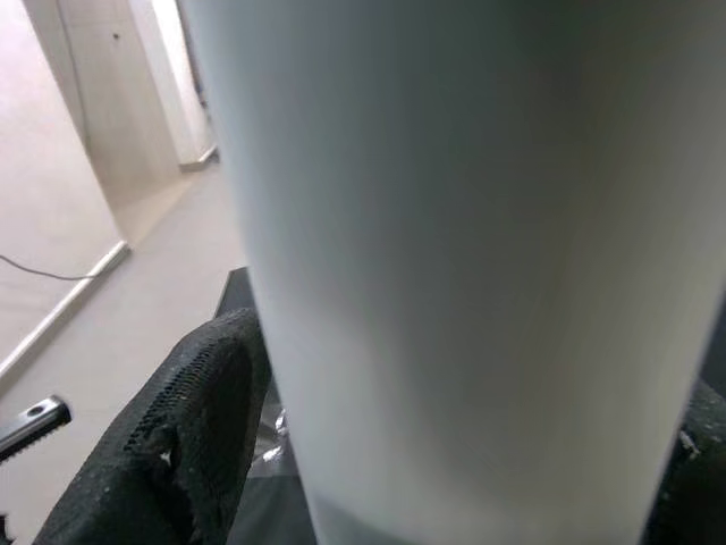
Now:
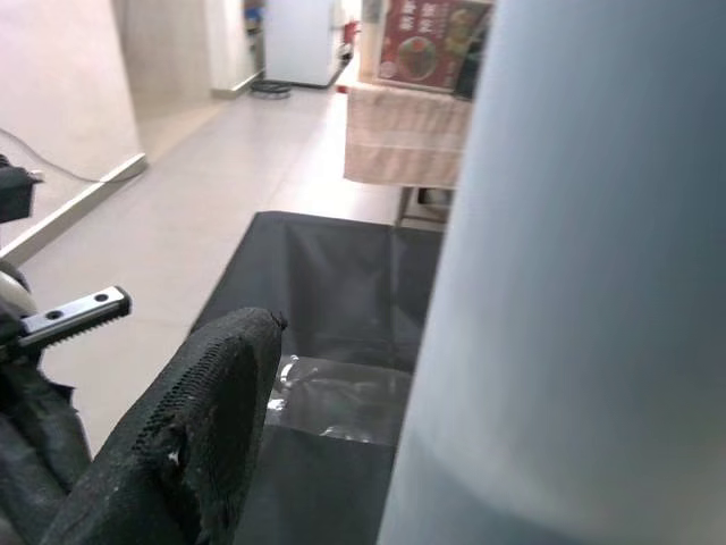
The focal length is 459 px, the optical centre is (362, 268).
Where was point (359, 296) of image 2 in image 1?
hidden
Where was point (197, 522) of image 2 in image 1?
on the gripper
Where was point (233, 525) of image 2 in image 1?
on the gripper
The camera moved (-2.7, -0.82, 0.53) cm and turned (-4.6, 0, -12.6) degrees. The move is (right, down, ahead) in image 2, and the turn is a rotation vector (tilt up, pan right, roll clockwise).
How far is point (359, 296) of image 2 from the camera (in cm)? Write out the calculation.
Match in image 1: hidden, so can't triangulate
Depth by eye ≈ 47.1 cm
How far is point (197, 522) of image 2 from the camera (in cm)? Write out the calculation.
Match in image 1: it moves with the camera, so can't triangulate
Depth by eye ≈ 6.3 cm
